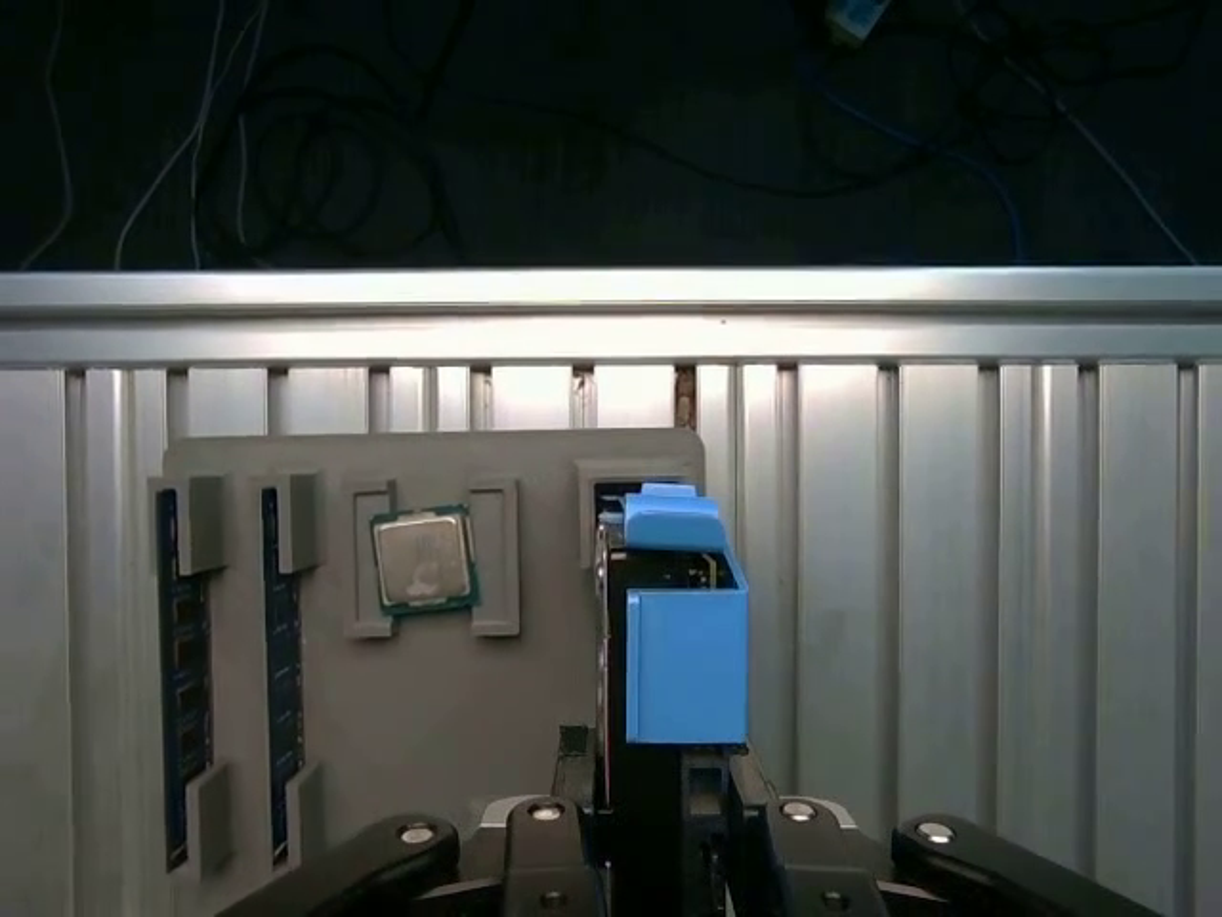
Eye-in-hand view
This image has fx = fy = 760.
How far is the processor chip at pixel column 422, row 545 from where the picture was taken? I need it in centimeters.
Close to 27.5 cm.
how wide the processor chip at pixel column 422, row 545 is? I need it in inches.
Something like 1.4 in.
